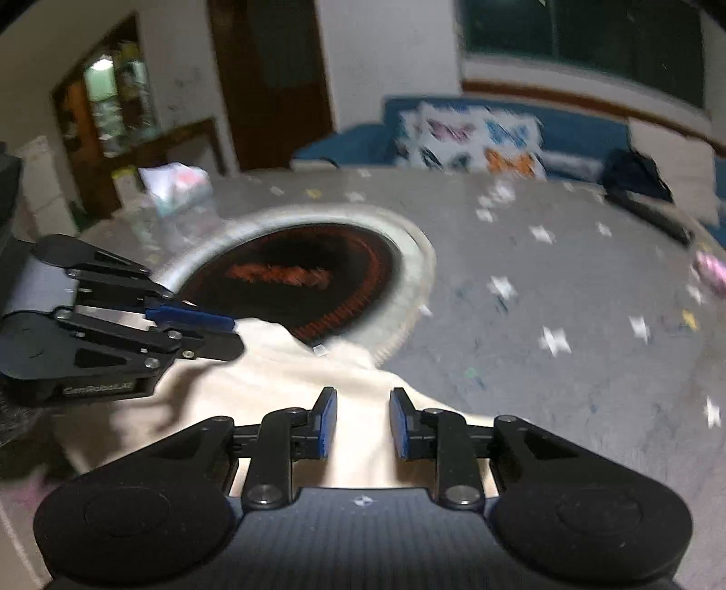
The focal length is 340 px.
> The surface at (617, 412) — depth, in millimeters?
155 mm
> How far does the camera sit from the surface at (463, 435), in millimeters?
81 mm
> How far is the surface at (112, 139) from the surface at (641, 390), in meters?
4.895 m
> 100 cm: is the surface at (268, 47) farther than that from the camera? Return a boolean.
True
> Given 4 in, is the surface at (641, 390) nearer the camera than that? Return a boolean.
False
